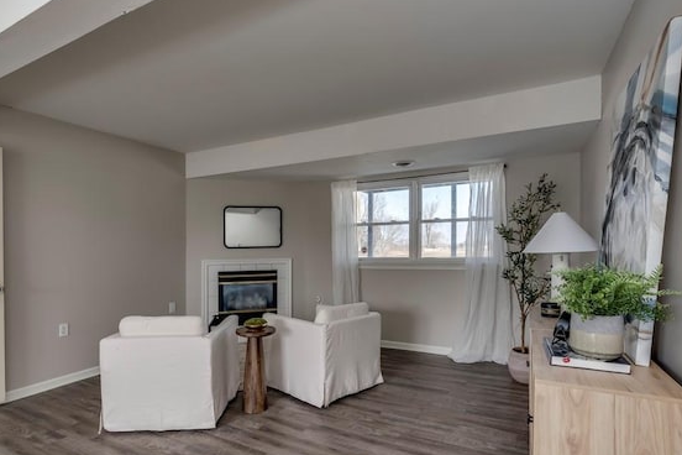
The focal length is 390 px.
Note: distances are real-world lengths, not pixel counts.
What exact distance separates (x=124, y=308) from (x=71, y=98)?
6.89 feet

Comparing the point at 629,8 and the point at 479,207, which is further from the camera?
the point at 479,207

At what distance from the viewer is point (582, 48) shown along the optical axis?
234 centimetres

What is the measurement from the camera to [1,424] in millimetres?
2588

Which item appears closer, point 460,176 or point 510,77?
point 510,77

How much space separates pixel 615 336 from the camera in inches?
52.7

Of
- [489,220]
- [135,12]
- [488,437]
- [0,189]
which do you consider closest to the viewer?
[135,12]

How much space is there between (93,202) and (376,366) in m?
3.09

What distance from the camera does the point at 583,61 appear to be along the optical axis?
97.9 inches

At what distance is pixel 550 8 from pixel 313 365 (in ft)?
8.65

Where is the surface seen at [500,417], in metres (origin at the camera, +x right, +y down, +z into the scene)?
(1.15, 1.36, 2.79)

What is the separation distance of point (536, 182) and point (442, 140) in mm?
1392

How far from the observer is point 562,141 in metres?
3.29

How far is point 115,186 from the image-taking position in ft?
12.8

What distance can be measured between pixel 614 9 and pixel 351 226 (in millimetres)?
3334

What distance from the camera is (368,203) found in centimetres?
502

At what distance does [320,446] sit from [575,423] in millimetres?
1640

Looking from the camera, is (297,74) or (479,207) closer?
(297,74)

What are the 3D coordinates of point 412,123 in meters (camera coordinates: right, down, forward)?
(0.60, -0.88, 3.33)

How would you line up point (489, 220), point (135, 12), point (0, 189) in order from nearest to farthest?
point (135, 12)
point (0, 189)
point (489, 220)

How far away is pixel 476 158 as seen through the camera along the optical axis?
3858mm

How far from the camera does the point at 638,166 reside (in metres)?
1.57

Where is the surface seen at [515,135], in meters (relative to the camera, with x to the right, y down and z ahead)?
(1.35, -0.71, 3.07)
